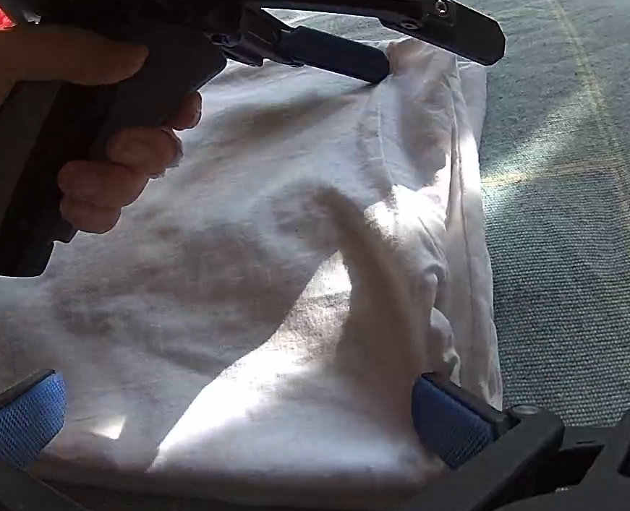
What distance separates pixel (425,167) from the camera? From the lens, pixel (425,167) is about 0.198 m away.
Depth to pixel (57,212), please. In this image, the depth of pixel (57,212) is roughly 0.194 m.
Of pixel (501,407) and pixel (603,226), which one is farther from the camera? Of pixel (603,226) and pixel (501,407), the camera is farther from pixel (603,226).
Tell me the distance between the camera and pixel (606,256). In camera coordinates, pixel (606,256) has a depth of 0.166 m.
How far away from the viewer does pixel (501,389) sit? The image puts pixel (501,389) at a depth of 0.148 m.
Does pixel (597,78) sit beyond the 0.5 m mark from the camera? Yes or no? No.
